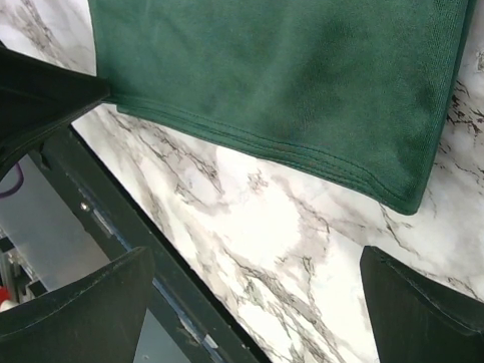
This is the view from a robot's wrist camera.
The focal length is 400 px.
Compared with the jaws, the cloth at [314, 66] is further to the right in the image.
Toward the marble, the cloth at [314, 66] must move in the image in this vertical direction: down.
